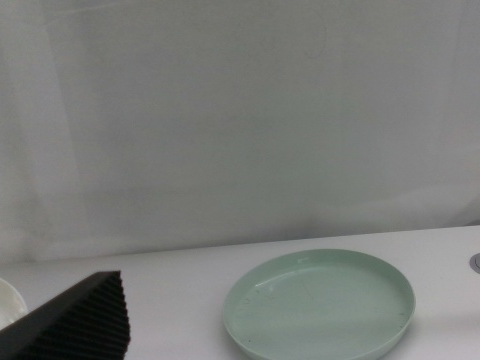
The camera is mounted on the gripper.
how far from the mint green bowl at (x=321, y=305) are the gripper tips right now Looks like 0.350 meters.
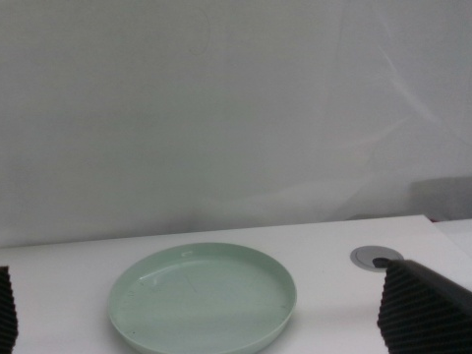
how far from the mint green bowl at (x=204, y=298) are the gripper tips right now Looks like 0.347 meters.
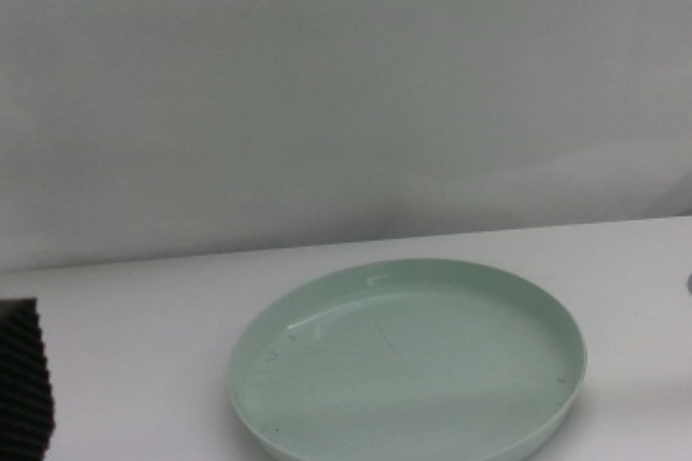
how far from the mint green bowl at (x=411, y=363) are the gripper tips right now Looks like 0.352 meters.
